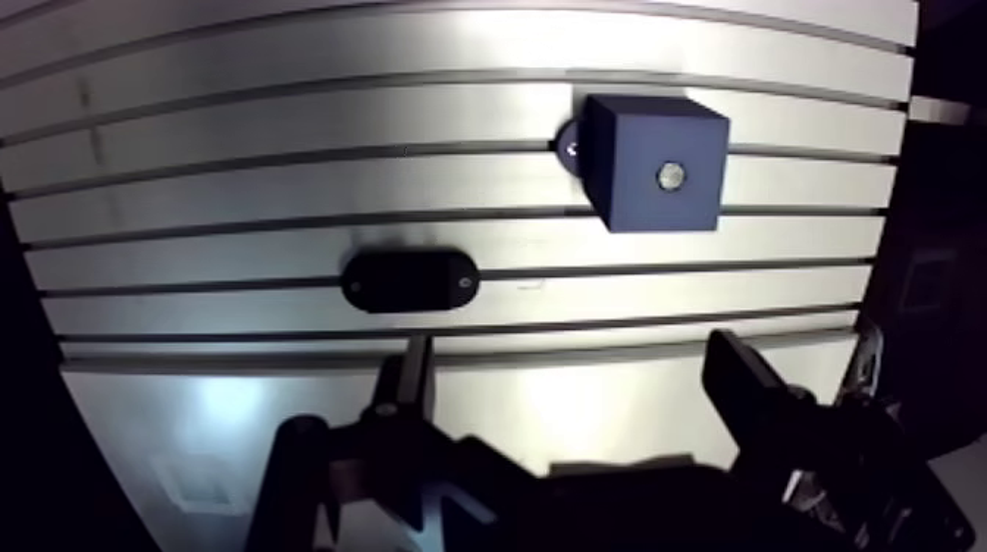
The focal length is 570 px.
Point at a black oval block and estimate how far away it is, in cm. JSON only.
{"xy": [398, 281], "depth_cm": 41.2}
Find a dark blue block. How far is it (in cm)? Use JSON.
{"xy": [642, 132], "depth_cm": 31.0}
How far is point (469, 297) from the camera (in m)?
0.424
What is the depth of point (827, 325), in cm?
47.0
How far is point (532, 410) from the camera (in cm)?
48.1
